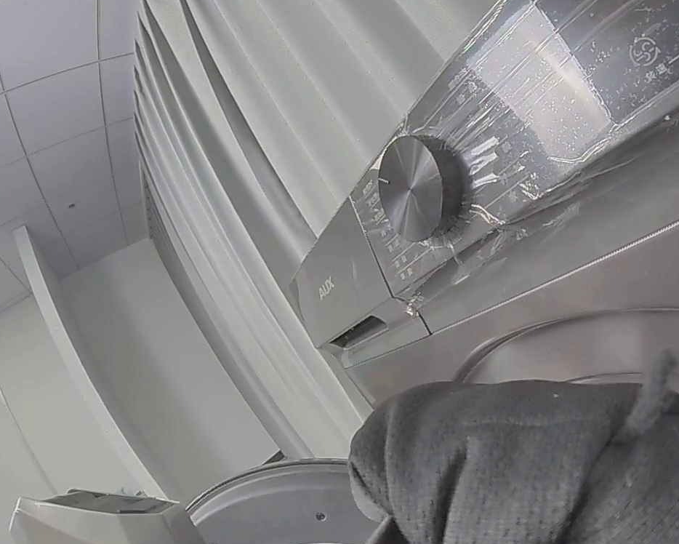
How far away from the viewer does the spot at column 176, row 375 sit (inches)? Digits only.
144.4
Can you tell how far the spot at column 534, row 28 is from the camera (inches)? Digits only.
5.0
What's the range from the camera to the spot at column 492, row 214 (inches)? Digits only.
6.8
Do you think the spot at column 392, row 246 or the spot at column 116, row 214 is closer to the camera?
spot at column 392, row 246
